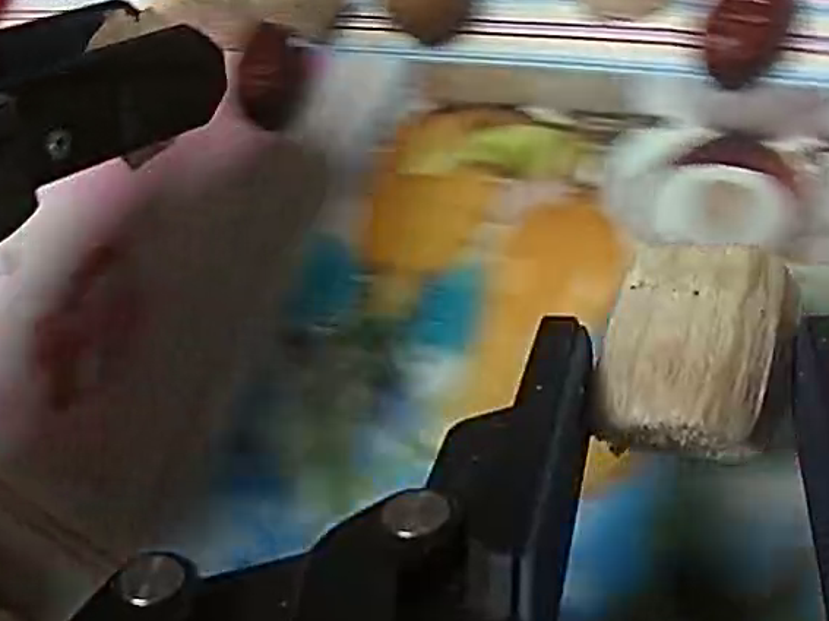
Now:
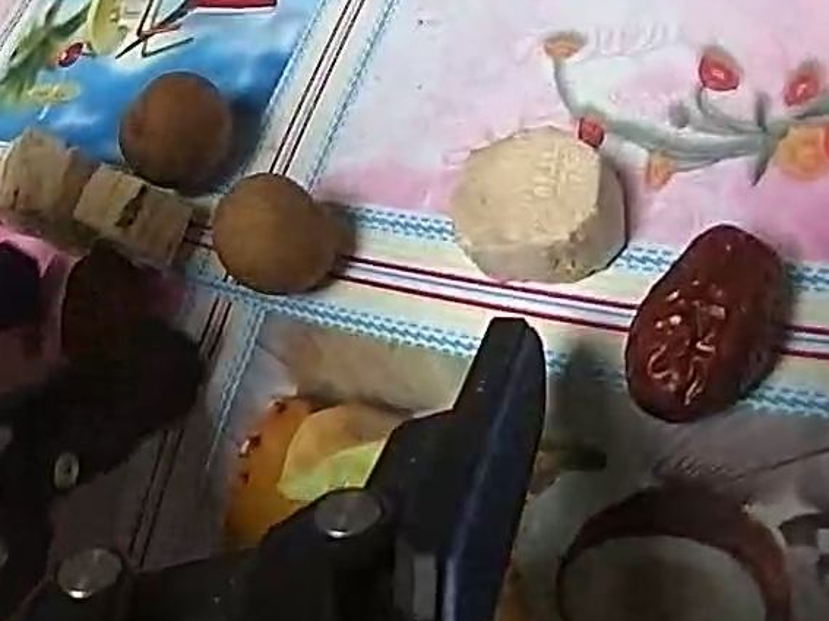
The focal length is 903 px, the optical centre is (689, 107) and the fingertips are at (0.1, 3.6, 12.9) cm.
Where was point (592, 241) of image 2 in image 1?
out of view
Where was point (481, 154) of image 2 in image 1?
out of view
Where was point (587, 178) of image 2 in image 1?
out of view
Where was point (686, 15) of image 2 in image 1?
out of view
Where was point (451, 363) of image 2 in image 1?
[554, 74]
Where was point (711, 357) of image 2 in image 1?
[756, 28]
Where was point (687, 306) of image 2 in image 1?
out of view
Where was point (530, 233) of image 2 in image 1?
out of view
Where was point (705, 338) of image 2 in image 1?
[753, 16]
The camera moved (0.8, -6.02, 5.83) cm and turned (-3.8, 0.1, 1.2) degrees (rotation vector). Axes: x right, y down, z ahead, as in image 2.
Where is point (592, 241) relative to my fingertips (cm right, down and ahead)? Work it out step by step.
In image 1: out of view, so can't triangulate
Depth ≈ 13.5 cm
Right of the camera = (x - centre x) * depth / focal length = (592 - 689) * 13.5 / 903 = -1.5 cm
Down from the camera = (y - centre y) * depth / focal length = (241 - 107) * 13.5 / 903 = 2.0 cm
From the fingertips = (right, down, depth) - fingertips = (-1.5, 2.0, 13.5) - (0.1, 3.6, 12.9) = (-1.6, -1.6, 0.6) cm
Is that point where the fingertips would close? maybe
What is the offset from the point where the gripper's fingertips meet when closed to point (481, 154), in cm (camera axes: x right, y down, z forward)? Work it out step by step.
In image 1: out of view, so can't triangulate
Depth ≈ 14.1 cm
Right of the camera = (x - centre x) * depth / focal length = (481 - 689) * 14.1 / 903 = -3.2 cm
Down from the camera = (y - centre y) * depth / focal length = (154 - 107) * 14.1 / 903 = 0.7 cm
From the fingertips = (right, down, depth) - fingertips = (-3.2, 0.7, 14.1) - (0.1, 3.6, 12.9) = (-3.3, -2.9, 1.2) cm
Is that point where the fingertips would close? no
